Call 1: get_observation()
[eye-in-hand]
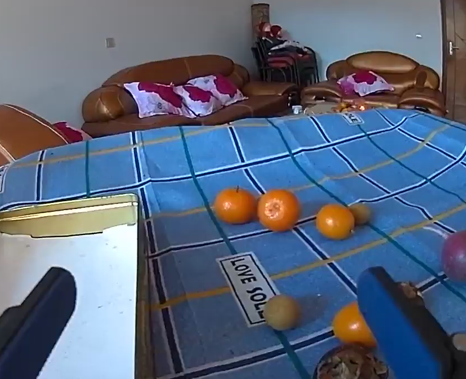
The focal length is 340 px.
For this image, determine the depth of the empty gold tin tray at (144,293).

0.225 m

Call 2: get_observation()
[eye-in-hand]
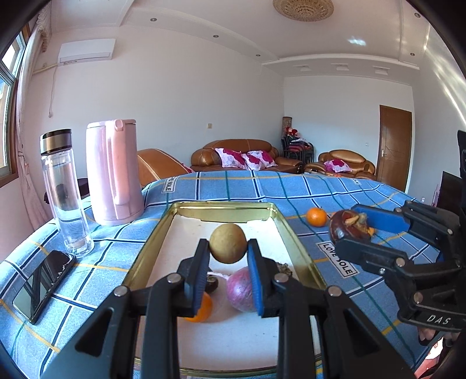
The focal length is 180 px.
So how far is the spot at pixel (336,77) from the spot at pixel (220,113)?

3.158 m

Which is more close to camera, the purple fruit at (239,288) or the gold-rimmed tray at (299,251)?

the purple fruit

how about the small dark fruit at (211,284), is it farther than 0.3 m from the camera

no

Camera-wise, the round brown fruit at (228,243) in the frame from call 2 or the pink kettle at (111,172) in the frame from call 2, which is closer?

the round brown fruit

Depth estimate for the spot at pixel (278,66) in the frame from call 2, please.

3.314 m

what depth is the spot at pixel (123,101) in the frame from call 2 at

1.801 m

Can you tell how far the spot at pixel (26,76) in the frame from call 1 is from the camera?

2.147 m

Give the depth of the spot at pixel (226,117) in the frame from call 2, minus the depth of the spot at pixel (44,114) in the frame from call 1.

0.710 m

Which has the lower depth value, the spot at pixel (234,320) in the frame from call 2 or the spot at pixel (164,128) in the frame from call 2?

the spot at pixel (234,320) in the frame from call 2

